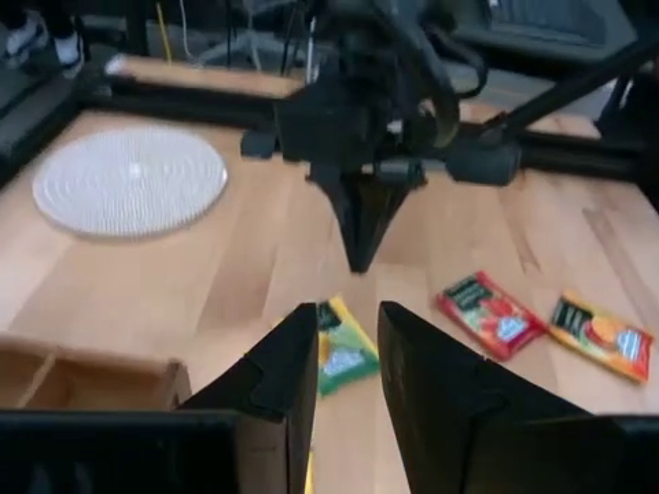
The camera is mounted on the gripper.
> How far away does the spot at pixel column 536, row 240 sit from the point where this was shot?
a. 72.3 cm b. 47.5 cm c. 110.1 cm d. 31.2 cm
b. 47.5 cm
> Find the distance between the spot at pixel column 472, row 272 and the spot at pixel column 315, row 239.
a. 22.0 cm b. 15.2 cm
b. 15.2 cm
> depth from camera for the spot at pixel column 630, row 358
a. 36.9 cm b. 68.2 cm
a. 36.9 cm
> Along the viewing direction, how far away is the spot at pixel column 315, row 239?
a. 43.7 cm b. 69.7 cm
a. 43.7 cm
